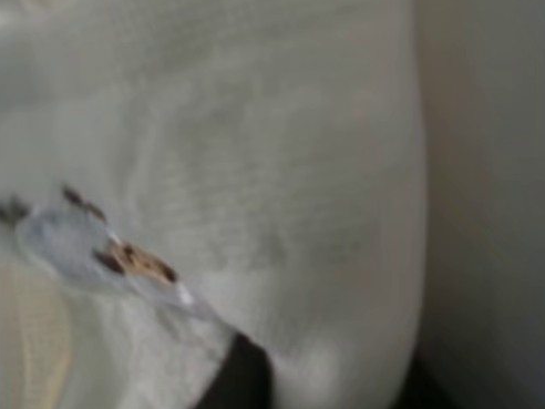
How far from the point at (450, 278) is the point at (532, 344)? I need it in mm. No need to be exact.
17 mm

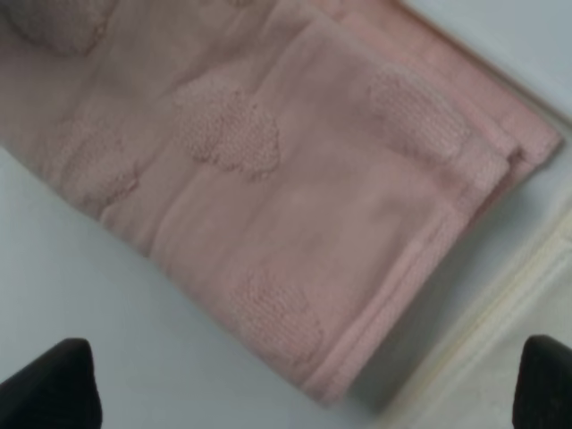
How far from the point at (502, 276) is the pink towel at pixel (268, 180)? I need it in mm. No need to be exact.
91 mm

